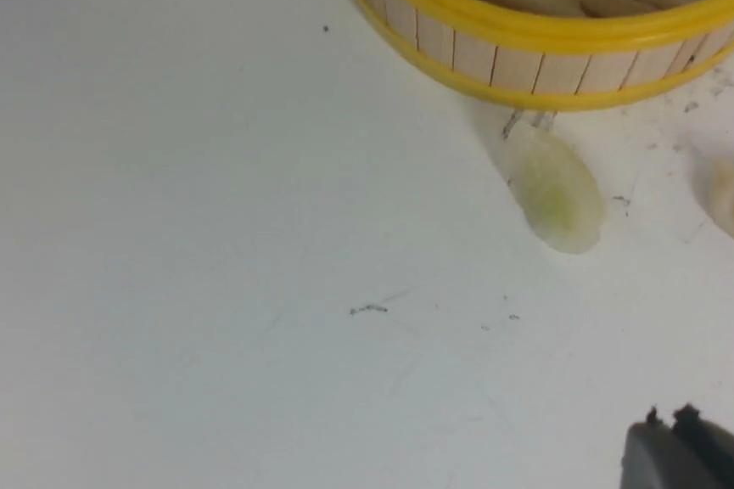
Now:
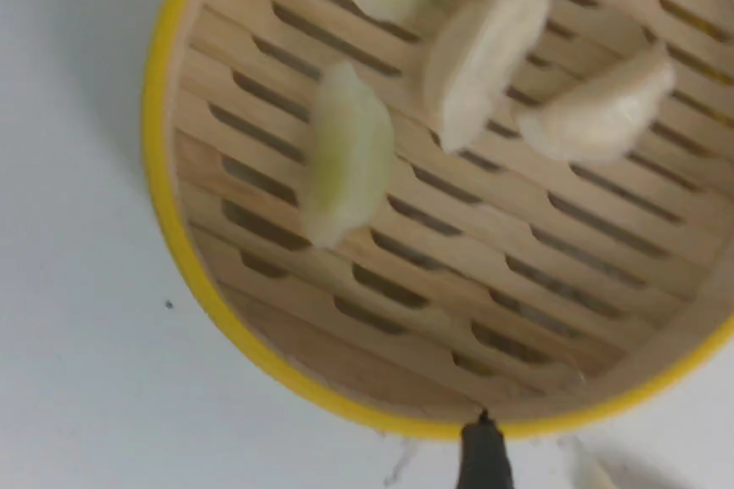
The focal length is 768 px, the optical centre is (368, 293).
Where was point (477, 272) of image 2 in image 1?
out of view
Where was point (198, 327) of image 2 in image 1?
[349, 50]
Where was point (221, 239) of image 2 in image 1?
out of view
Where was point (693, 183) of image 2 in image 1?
out of view
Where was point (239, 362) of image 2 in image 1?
[381, 78]
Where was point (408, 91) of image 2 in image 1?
out of view
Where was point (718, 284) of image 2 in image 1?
out of view
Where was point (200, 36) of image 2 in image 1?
out of view
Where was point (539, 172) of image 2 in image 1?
out of view
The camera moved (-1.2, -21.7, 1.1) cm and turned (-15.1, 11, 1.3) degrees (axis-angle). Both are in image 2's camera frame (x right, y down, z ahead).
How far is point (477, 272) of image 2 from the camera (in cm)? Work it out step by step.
Same point in image 1: out of view, so can't triangulate
Depth ≈ 28.0 cm
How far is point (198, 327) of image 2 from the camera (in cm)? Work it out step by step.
Same point in image 1: (349, 50)
Lens distortion: small
Without the rotation = (349, 50) rotated by (15.1, -11, -1.3) degrees = (176, -208)
Shift in y = -208 − 327 = -535 px
Pixels from centre = -208 − 293 = -501 px
Depth = (focal length × move down − pixels from centre × move ahead) / shift = (768 × (-21.7) − (-501) × 1.1) / (-535) = (-16665.6 − (-551.1)) / (-535) = -16114.5 / (-535) = 30.1 cm
